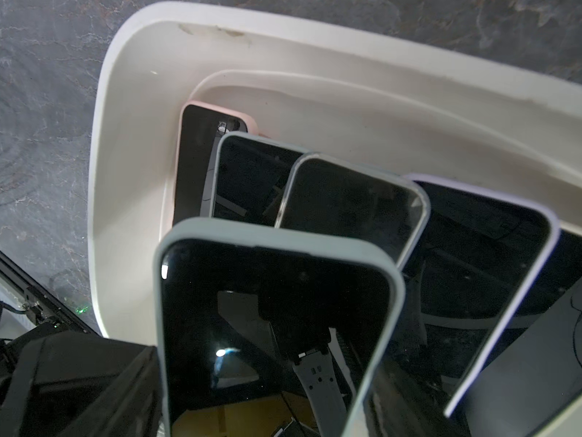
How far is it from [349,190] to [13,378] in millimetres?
170

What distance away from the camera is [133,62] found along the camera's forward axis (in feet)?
0.478

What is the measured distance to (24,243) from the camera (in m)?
0.362

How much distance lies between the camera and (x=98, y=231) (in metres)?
0.186

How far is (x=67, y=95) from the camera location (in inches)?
10.15

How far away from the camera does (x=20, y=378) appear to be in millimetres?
85

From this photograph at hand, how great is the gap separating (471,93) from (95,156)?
220 mm

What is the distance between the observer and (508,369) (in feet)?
0.507

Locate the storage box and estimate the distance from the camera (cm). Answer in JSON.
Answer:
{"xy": [116, 113], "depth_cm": 15.8}

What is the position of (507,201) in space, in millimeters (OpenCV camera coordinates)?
(104, -8, 133)

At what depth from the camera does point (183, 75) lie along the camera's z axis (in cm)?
17.5

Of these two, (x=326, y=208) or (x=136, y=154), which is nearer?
(x=326, y=208)

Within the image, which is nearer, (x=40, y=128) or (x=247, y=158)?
(x=247, y=158)

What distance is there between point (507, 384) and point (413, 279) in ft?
0.249

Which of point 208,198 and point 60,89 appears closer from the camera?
point 208,198

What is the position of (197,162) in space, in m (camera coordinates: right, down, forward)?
(-0.078, -0.043, 0.194)

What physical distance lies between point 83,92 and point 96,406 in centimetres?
32.1

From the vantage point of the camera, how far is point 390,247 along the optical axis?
14.3 centimetres

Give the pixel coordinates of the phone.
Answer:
(274, 321)
